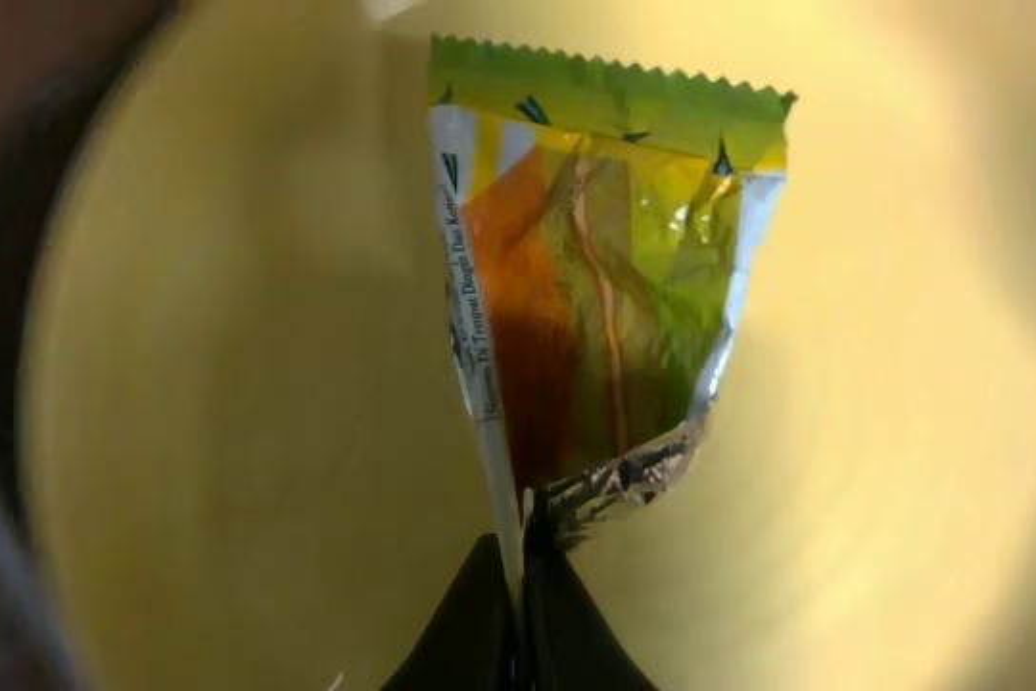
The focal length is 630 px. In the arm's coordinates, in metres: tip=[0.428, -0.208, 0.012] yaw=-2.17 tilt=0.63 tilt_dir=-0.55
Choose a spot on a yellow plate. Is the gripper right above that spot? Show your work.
Yellow plate: pixel (219, 386)
Going straight down, the gripper lands at: (506, 552)
Error right in the picture ≈ -0.051 m
Error up in the picture ≈ 0.029 m
Picture right, in the arm's axes = (cos(yaw), sin(yaw)) = (cos(-2.17), sin(-2.17)) = (-0.564, -0.826)
Picture up, in the arm's axes = (-sin(yaw), cos(yaw)) = (0.826, -0.564)
Move = error right * picture right + error up * picture up = -0.051 * (-0.564, -0.826) + 0.029 * (0.826, -0.564) = (0.053, 0.026) m
Target = tip + move = (0.428, -0.208) + (0.053, 0.026) = (0.481, -0.182) m
Length of the move = sqrt(0.053^2 + 0.026^2) = 0.059 m
Lined up (within 0.02 m)? 0.059 >= 0.02, so no
